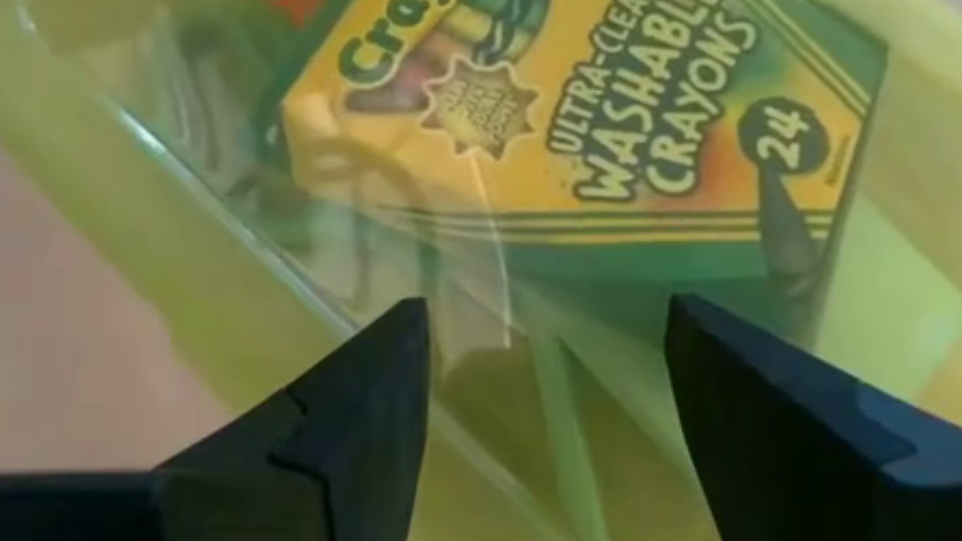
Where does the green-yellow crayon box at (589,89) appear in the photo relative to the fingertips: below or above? above
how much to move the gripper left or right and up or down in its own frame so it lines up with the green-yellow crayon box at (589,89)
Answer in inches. right by 0.5, then up by 0.9
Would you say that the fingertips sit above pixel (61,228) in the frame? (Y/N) N
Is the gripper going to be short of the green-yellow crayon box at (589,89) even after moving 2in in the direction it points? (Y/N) Y
